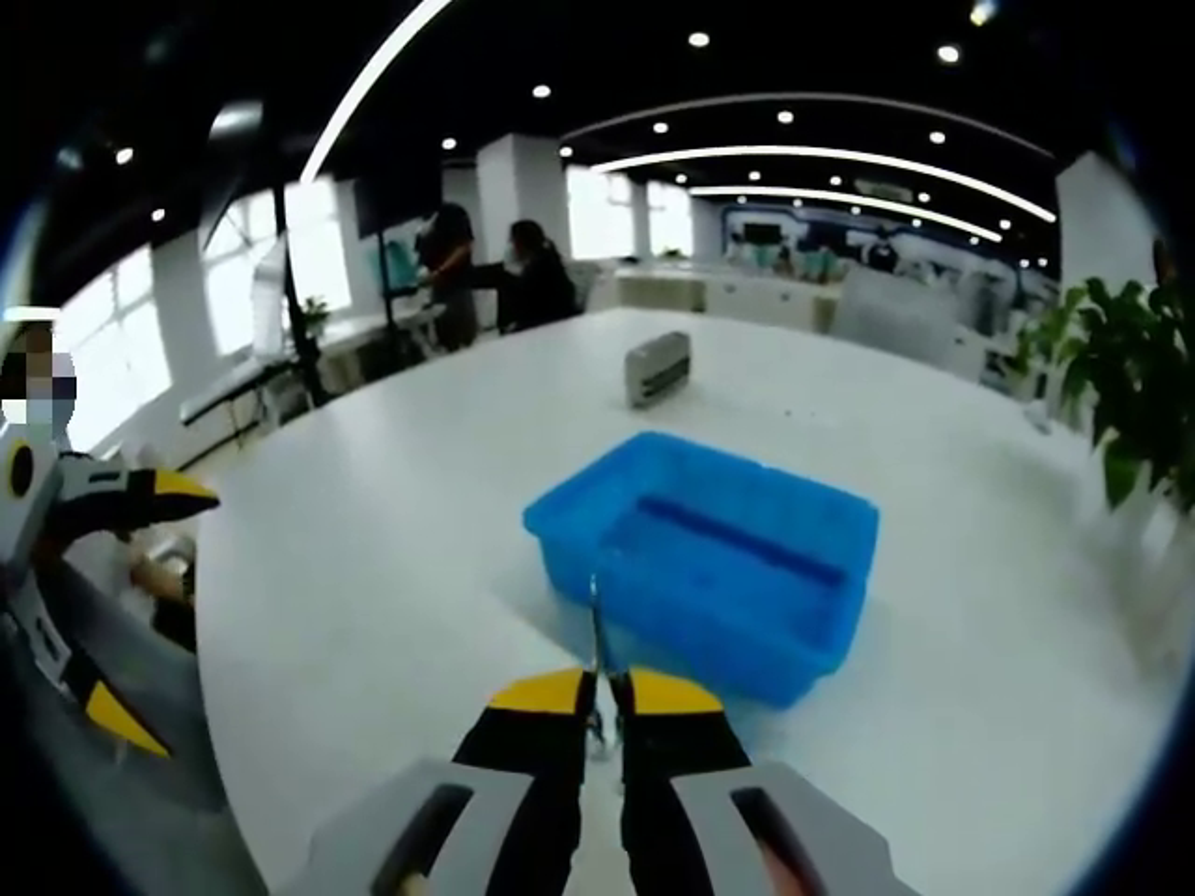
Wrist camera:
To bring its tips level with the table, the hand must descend 2.3 in.
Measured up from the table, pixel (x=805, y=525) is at 1.1 in.
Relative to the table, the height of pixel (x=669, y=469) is 1.3 in.
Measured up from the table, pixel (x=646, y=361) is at 2.3 in.
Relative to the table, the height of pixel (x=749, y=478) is 1.8 in.
